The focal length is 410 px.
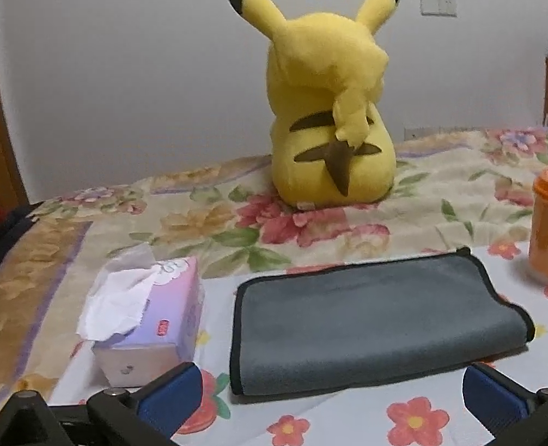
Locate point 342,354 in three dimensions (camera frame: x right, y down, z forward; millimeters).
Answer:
(61, 119, 351)

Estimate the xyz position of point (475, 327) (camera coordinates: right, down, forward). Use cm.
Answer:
(19.5, 10.0, 35.1)

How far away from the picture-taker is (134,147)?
1.71 meters

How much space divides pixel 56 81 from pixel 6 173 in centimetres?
46.2

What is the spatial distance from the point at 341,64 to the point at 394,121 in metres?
1.20

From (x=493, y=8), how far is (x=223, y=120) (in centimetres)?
132.0

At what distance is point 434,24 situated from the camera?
5.003ft

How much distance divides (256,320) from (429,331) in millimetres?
184

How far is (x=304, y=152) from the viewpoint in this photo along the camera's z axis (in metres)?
0.70

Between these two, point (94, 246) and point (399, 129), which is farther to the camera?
point (399, 129)

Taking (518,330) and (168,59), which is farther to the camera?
(168,59)

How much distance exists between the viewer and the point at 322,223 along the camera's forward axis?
0.68 meters

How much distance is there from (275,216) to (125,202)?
1.230 feet

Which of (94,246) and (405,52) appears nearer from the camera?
(94,246)

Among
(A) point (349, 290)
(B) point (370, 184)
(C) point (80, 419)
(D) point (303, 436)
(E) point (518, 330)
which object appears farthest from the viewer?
(B) point (370, 184)

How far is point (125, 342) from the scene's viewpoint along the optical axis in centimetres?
35.5

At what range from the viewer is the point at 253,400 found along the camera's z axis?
1.133 feet

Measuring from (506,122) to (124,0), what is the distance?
183.2cm

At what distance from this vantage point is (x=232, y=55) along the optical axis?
1568 mm

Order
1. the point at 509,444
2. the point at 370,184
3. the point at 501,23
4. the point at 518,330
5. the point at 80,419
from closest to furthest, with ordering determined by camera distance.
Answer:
the point at 509,444 → the point at 80,419 → the point at 518,330 → the point at 370,184 → the point at 501,23

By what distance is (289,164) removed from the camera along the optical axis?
0.72 metres

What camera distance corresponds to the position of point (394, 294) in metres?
0.44

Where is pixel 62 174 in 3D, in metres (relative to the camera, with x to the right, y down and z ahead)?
(-1.008, -0.253, 1.731)
